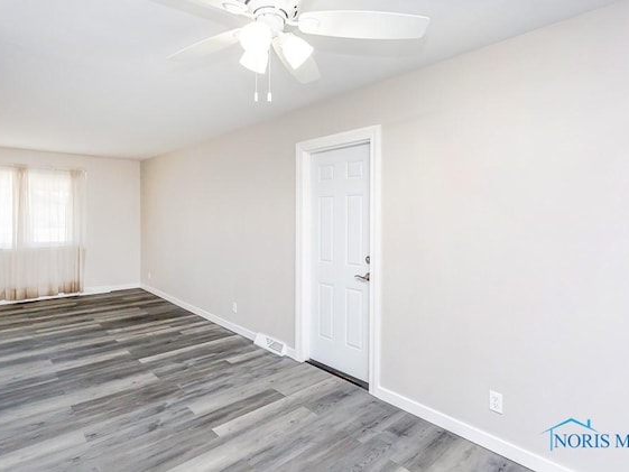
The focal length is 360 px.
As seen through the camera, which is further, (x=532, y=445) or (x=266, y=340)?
(x=266, y=340)

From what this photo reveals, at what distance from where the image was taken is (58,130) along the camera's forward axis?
14.6 feet

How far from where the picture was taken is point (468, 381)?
2.41 meters

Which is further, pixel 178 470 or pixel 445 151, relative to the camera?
pixel 445 151

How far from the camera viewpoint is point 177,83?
2.92 metres

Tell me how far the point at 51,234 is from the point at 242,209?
391 centimetres

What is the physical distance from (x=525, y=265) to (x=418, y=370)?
1.07 meters

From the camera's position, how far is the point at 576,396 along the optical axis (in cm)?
198

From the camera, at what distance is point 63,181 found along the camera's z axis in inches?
239

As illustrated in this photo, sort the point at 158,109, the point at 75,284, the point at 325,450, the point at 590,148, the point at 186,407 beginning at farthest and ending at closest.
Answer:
the point at 75,284 → the point at 158,109 → the point at 186,407 → the point at 325,450 → the point at 590,148

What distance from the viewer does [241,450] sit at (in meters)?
2.26

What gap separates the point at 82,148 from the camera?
5660mm

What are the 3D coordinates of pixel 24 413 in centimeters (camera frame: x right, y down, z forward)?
(-210, 128, 261)

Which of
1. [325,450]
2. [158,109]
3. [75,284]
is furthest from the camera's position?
[75,284]

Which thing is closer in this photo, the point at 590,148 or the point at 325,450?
the point at 590,148

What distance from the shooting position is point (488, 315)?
2.31 meters

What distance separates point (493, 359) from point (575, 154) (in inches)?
50.2

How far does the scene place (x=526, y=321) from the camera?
215cm

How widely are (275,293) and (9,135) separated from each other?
4.12 meters

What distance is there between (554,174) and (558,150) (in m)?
0.13

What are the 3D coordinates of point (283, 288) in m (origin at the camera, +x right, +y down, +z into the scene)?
(-0.33, 0.56, 3.85)

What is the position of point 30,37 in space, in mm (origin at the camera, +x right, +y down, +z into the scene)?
(-1692, -1183, 2152)

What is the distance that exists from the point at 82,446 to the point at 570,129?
3.40 metres
